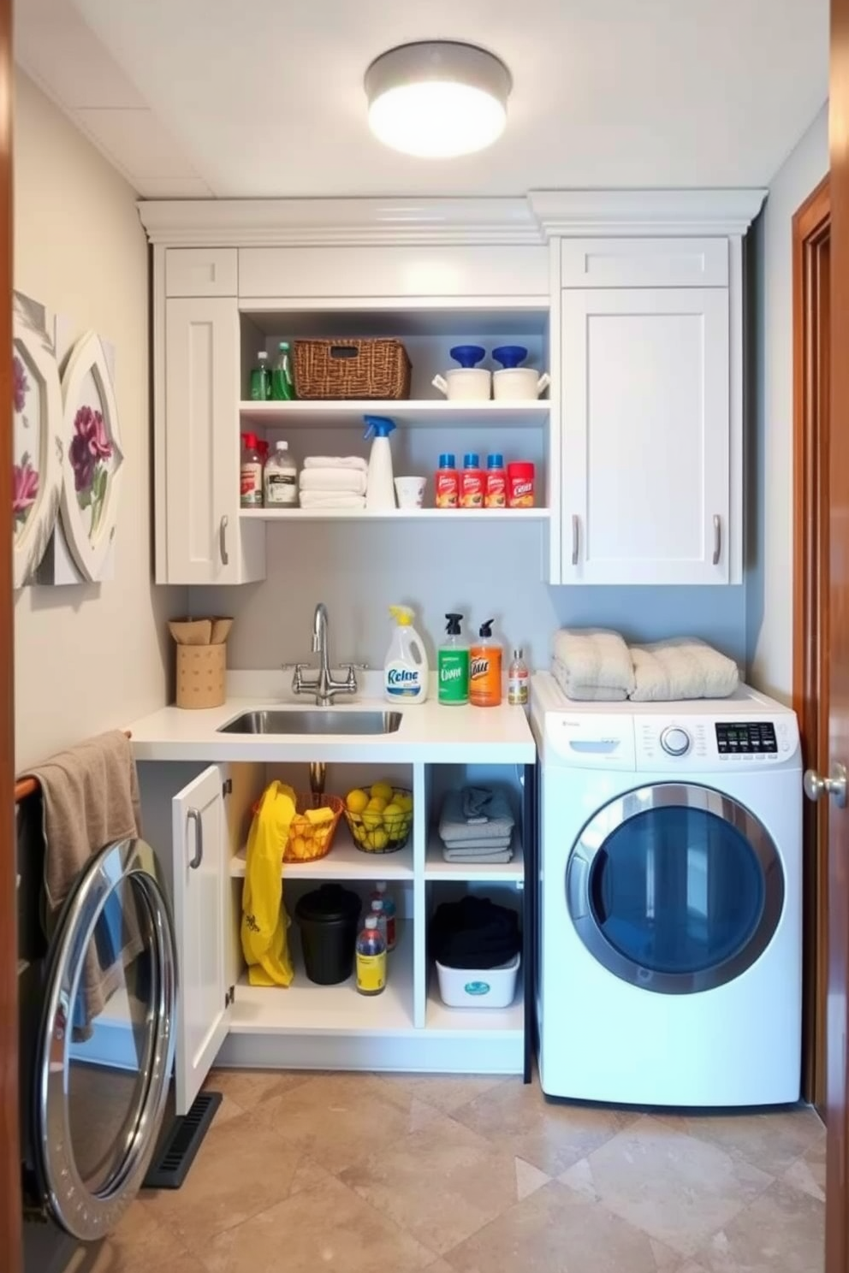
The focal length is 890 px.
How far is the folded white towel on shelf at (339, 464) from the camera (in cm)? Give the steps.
Edges: (303, 461), (367, 464)
Real span ≈ 18.1 cm
Span in pixels = √((367 - 303)² + (464 - 461)²) = 64 px
Depth = focal length · real span / span in pixels = 890 · 18.1 / 64 = 251.7 cm
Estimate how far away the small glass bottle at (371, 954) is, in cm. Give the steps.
Edges: (371, 914), (371, 995)
Real span ≈ 21.6 cm
Span in pixels = 995 - 914 = 81 px
Depth = focal length · real span / span in pixels = 890 · 21.6 / 81 = 237.3 cm
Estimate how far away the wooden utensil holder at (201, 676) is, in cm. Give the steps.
Edges: (201, 645), (201, 709)
Real span ≈ 18.8 cm
Span in pixels = 709 - 645 = 64 px
Depth = focal length · real span / span in pixels = 890 · 18.8 / 64 = 261.4 cm
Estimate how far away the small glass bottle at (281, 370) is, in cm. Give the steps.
Edges: (280, 341), (286, 401)
Real span ≈ 17.1 cm
Span in pixels = √((286 - 280)² + (401 - 341)²) = 60 px
Depth = focal length · real span / span in pixels = 890 · 17.1 / 60 = 253.7 cm
